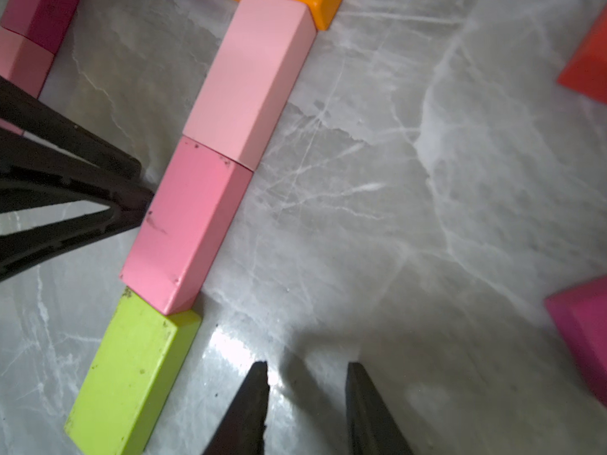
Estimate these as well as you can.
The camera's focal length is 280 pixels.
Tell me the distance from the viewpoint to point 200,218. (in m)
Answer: Approx. 0.107 metres.
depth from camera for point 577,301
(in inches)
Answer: Approx. 2.9 inches.
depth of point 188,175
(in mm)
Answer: Approx. 110 millimetres.
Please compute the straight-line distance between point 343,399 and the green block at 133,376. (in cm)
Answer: Approx. 7.9 centimetres.
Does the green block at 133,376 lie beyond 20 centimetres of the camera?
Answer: No.
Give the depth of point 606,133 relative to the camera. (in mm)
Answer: Approx. 84 millimetres.
